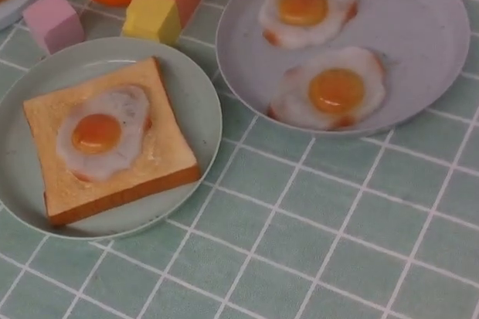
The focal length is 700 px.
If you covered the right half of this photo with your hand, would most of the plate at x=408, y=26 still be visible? no
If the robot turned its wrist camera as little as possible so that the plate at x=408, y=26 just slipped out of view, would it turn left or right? left
